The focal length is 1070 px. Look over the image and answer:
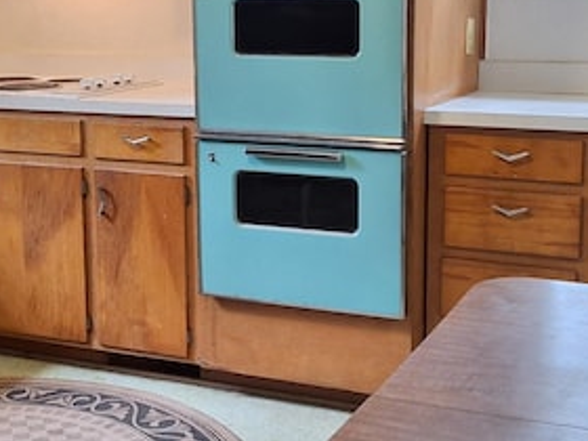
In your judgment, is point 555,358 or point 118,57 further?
point 118,57

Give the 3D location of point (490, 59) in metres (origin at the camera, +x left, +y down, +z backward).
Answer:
(-0.65, -0.53, -3.54)

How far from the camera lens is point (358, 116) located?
2.94 m

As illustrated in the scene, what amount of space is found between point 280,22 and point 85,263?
1077mm

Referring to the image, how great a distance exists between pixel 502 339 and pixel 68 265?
7.68 ft

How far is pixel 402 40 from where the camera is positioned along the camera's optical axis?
9.31 ft

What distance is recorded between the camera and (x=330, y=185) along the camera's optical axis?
10.0ft

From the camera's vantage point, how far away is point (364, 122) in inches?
116

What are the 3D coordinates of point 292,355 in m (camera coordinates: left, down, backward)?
(0.00, 0.41, -3.25)

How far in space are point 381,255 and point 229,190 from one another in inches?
19.5

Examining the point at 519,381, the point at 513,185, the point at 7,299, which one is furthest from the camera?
the point at 7,299

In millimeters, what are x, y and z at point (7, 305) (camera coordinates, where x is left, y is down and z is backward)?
(979, 289, -3651)

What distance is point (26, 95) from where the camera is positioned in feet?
11.3

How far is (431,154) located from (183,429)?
106 cm

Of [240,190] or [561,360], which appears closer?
[561,360]

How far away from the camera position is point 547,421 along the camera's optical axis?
1159mm

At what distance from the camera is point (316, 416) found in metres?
3.19

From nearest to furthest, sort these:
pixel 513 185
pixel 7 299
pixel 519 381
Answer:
pixel 519 381 → pixel 513 185 → pixel 7 299

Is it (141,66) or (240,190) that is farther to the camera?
(141,66)

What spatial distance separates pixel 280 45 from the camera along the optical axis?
9.87 feet

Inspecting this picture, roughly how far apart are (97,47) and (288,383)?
1556 millimetres

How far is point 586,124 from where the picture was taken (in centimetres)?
285

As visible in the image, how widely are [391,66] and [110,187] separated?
41.2 inches
